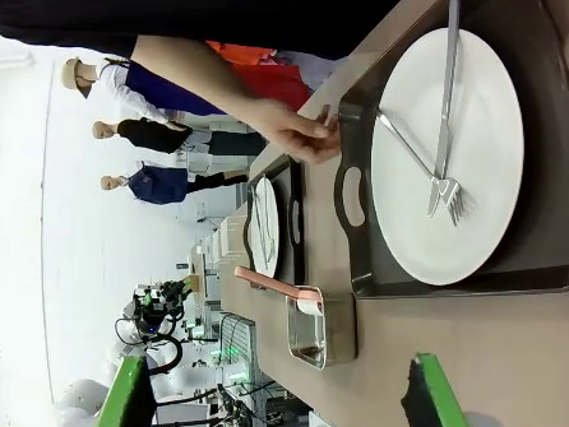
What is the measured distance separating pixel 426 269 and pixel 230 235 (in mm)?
1895

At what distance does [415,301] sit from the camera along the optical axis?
1.687ft

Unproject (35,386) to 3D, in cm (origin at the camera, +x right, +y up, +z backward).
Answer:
(-256.4, -172.9, -400.3)

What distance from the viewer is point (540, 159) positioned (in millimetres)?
337

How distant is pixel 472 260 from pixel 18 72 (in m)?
5.137

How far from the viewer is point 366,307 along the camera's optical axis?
632mm

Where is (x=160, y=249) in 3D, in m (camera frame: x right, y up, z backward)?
(-1.301, -0.363, -4.701)

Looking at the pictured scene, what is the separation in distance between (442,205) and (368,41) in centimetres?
29.4

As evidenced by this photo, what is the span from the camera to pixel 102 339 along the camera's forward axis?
170.21 inches

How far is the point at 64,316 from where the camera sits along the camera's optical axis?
4.199 m

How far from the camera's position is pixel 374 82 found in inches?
23.34

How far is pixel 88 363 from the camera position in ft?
13.884

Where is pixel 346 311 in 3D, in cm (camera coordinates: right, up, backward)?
(9.0, -14.2, -65.8)

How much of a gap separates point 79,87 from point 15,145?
2.477 meters

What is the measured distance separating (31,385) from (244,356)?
3095mm

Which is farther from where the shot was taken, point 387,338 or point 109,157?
point 109,157

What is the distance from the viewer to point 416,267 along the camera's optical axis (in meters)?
0.479

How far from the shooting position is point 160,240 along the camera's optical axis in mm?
4713

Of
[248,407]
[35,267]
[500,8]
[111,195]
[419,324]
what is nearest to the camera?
[500,8]

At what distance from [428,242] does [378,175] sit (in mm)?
127

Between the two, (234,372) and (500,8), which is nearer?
(500,8)

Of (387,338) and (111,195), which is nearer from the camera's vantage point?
(387,338)

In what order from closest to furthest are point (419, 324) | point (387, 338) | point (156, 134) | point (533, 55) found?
point (533, 55), point (419, 324), point (387, 338), point (156, 134)
